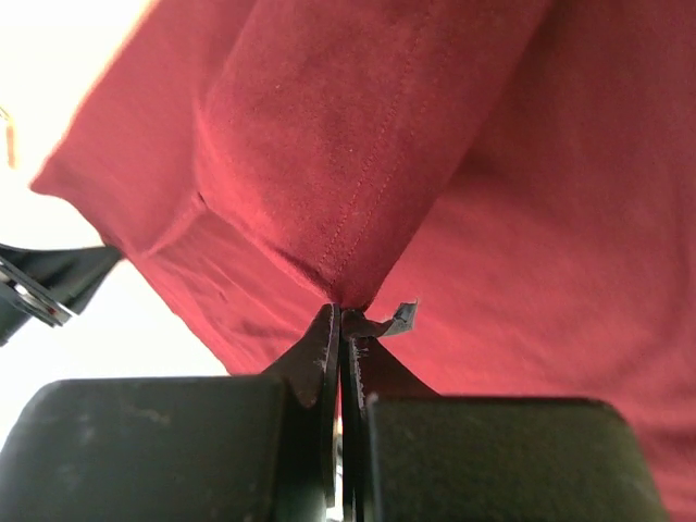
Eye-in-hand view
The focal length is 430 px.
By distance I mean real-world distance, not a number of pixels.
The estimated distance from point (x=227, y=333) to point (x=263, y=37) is 38 cm.
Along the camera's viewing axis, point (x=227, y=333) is 48 cm out.
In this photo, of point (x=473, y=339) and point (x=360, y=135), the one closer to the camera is point (x=360, y=135).
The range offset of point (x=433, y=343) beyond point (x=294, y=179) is 7 cm.
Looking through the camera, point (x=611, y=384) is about 17 cm away.
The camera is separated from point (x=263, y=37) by 15 cm.
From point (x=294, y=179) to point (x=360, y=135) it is 3 cm.
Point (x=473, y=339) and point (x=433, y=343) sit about 3 cm from each other.
